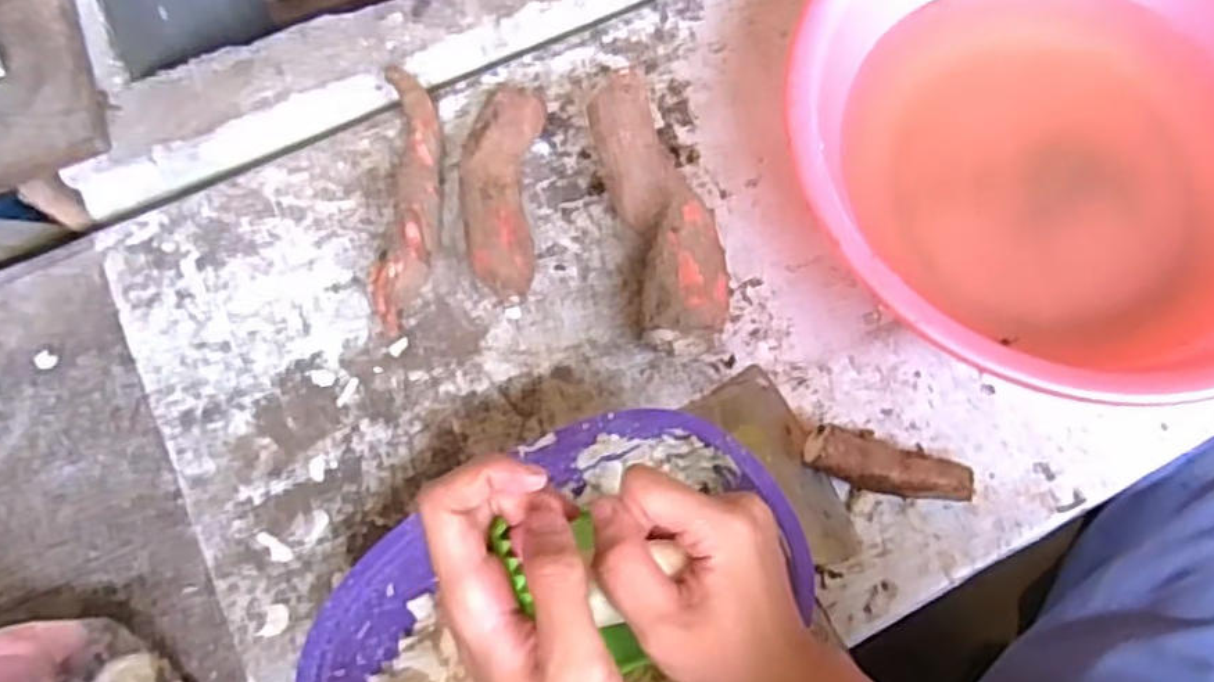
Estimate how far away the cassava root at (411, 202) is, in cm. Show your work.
Endpoints: (411, 73), (392, 337)
Actual size ≈ 20.4 cm
Size in pixels = √((411 - 392)² + (337 - 73)²) = 265 px
Focal length ≈ 850 px
Depth = focal length · actual size / size in pixels = 850 · 20.4 / 265 = 65.4 cm
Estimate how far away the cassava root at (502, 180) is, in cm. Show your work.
Endpoints: (508, 84), (493, 295)
Actual size ≈ 16.2 cm
Size in pixels = √((508 - 493)² + (295 - 84)²) = 212 px
Depth = focal length · actual size / size in pixels = 850 · 16.2 / 212 = 65.0 cm
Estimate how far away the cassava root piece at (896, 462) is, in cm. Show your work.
Endpoints: (804, 441), (972, 497)
Actual size ≈ 12.3 cm
Size in pixels = √((972 - 804)² + (497 - 441)²) = 177 px
Depth = focal length · actual size / size in pixels = 850 · 12.3 / 177 = 59.1 cm
